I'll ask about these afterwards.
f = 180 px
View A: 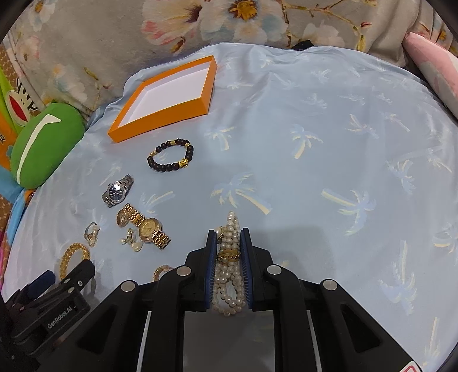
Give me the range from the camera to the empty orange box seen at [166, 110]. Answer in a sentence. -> Seen from the camera, the empty orange box seen at [166, 110] lies at a depth of 25.6 centimeters.
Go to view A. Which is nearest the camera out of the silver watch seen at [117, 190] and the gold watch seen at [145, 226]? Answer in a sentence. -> Looking at the silver watch seen at [117, 190] and the gold watch seen at [145, 226], the camera sits closer to the gold watch.
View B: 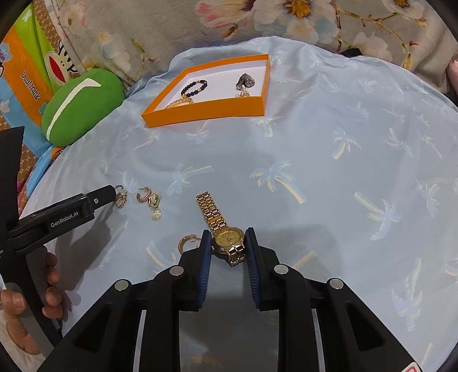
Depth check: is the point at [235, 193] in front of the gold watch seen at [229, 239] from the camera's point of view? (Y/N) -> N
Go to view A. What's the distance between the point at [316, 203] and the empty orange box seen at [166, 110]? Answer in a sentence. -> The estimated distance from the empty orange box seen at [166, 110] to the point at [316, 203] is 24.6 centimeters.
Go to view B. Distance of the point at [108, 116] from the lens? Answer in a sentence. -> The point at [108, 116] has a depth from the camera of 43.0 centimeters.
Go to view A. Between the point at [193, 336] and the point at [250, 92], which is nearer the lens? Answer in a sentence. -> Between the point at [250, 92] and the point at [193, 336], the one that comes first in depth is the point at [193, 336].
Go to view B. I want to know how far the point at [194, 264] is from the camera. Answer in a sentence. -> The point at [194, 264] lies at roughly 8.3 centimeters from the camera.
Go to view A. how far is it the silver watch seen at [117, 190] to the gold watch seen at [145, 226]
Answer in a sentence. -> Taking depth into account, the silver watch seen at [117, 190] and the gold watch seen at [145, 226] are 7.4 centimeters apart.
